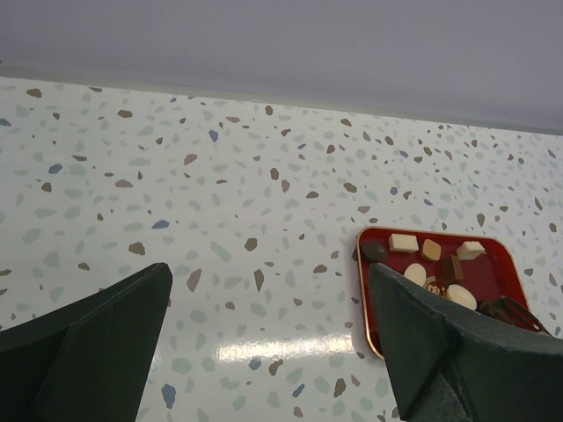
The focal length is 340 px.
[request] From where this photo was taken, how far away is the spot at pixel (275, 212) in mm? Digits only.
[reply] 452
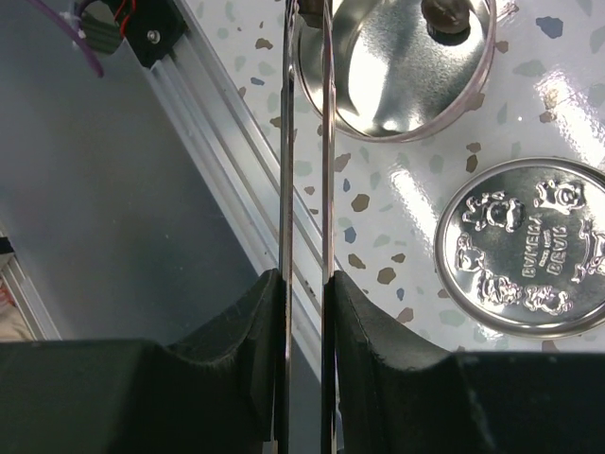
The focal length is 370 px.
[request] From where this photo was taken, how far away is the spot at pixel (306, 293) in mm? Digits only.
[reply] 380
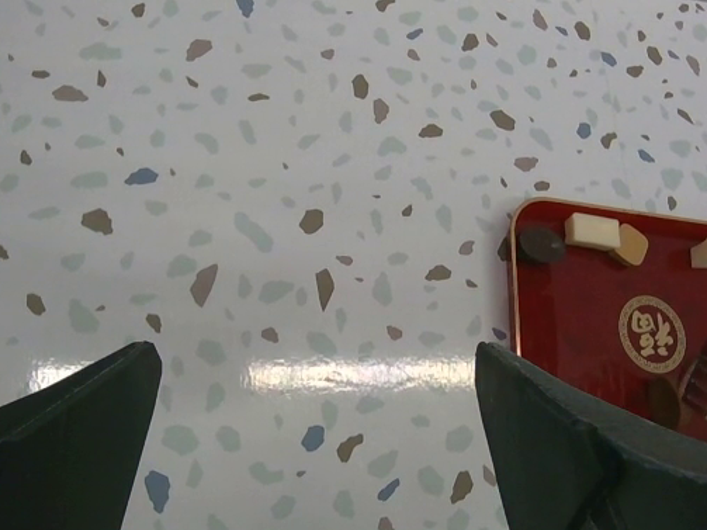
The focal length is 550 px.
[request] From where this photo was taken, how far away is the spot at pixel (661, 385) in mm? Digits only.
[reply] 379
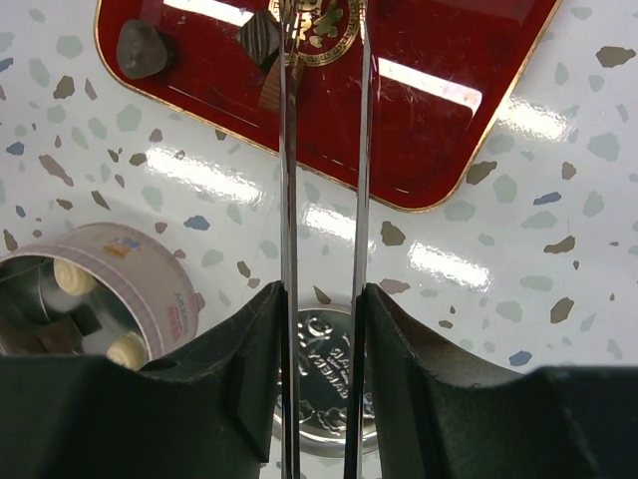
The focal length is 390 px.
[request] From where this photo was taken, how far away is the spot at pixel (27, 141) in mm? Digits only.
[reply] 286
